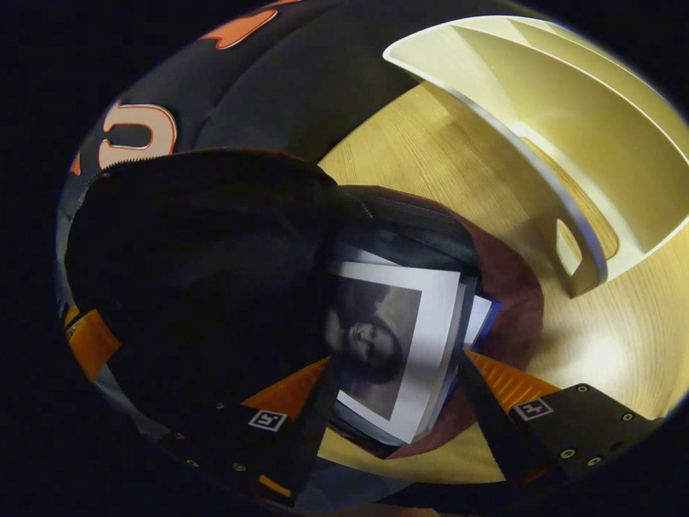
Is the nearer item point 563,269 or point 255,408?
point 255,408

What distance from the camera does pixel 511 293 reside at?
0.162m

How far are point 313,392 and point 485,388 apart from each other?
0.087m

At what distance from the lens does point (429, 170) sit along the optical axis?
0.271 m

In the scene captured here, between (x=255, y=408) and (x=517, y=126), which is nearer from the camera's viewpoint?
(x=255, y=408)

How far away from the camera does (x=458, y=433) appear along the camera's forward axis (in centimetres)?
16.0

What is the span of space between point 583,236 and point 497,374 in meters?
0.092

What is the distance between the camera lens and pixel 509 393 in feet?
0.224

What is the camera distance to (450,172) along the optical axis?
248 mm

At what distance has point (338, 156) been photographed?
0.463 metres

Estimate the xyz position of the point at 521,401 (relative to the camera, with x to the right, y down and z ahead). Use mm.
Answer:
(71, 71, 58)

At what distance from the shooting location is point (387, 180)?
32.4 cm

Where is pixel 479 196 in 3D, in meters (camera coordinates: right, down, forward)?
(0.145, -0.080, 0.215)

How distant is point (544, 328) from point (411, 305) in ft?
0.463

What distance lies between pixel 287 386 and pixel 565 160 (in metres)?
0.319

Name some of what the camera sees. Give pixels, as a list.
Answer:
- book (397, 345)

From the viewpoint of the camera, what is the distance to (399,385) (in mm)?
162

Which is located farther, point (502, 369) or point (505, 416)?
point (502, 369)
